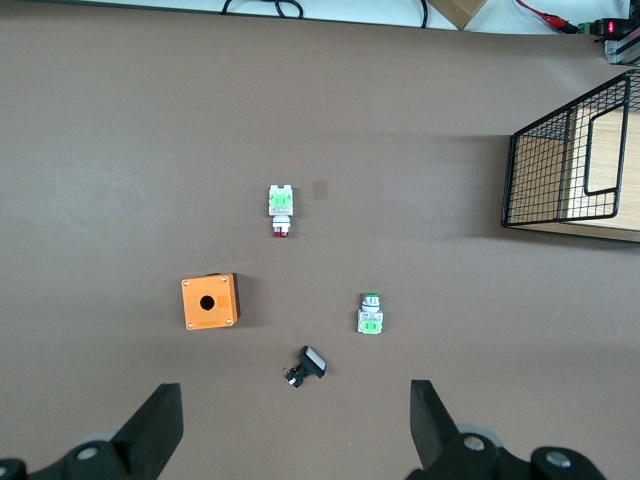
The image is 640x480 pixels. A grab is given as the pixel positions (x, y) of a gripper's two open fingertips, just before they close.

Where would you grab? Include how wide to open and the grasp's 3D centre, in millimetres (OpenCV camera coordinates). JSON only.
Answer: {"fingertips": [[352, 312], [386, 312]], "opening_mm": 56, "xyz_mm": [77, 113, 643]}

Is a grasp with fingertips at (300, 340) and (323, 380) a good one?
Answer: Yes

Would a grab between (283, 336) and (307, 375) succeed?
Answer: No

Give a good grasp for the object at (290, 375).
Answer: [[291, 352], [328, 378]]

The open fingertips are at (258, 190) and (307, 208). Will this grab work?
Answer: Yes

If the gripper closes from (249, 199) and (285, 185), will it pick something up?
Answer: No

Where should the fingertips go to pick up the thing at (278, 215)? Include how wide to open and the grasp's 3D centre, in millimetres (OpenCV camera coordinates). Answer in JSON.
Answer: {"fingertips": [[265, 211], [299, 211]], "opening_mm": 56, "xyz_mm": [-67, -53, 637]}

